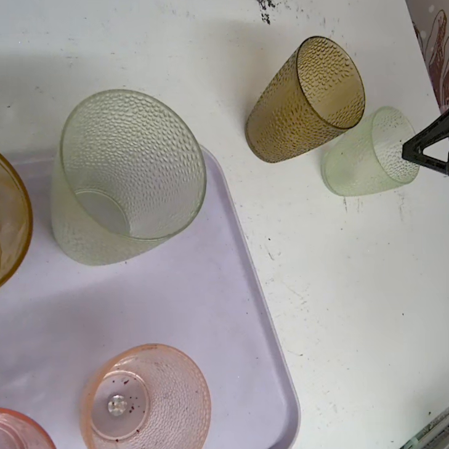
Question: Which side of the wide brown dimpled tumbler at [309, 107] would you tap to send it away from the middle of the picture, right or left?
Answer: Left

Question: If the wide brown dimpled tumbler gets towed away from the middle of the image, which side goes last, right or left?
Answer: Left

